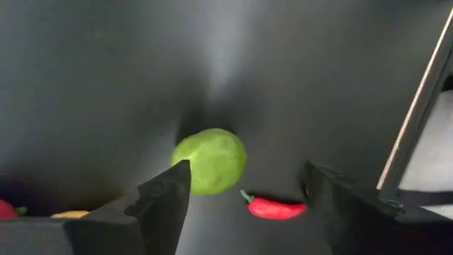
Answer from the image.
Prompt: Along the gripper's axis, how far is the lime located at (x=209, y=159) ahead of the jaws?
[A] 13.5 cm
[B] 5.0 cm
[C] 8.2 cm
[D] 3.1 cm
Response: [D] 3.1 cm

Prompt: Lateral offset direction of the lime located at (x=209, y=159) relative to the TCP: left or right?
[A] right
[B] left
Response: [B] left

